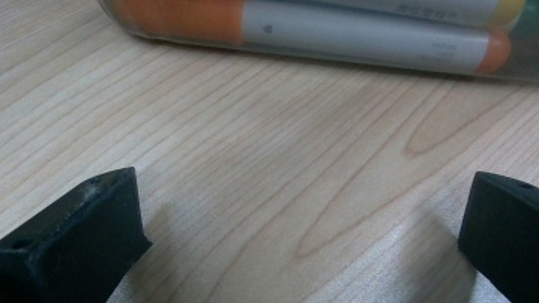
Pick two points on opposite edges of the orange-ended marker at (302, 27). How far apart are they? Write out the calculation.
Physical span ≈ 14.0 cm
Edges: (113, 4), (509, 53)
Span in the image = √((509 − 113)² + (53 − 4)²) = 399 px
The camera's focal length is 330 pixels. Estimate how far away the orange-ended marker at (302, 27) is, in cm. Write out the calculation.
Distance from the camera = focal length × physical span ÷ span in the image = 330 × 14.0 ÷ 399 = 11.6 cm
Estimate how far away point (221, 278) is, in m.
0.093
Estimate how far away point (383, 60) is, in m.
0.118
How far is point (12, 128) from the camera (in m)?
0.112
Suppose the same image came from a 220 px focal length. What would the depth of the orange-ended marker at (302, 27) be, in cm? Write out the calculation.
Distance from the camera = focal length × physical span ÷ span in the image = 220 × 14.0 ÷ 399 = 7.7 cm
